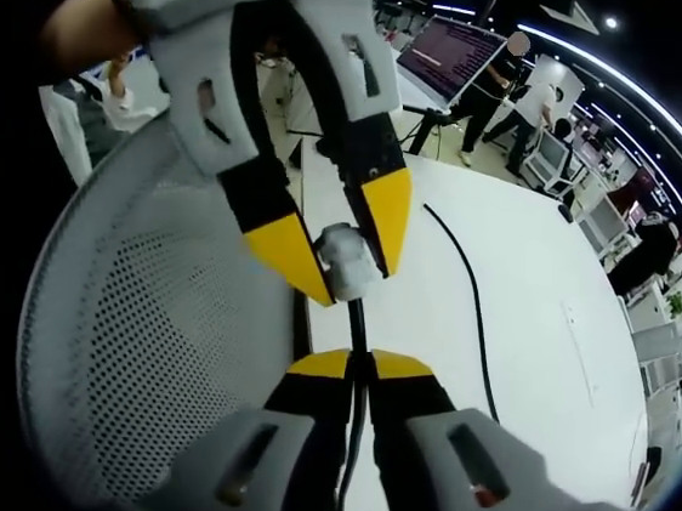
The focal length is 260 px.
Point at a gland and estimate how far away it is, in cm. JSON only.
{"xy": [342, 262], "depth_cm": 9.9}
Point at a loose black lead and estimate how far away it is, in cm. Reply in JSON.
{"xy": [473, 285], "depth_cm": 40.5}
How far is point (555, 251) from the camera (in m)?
0.61
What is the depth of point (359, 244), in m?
0.10
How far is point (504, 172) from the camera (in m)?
3.00
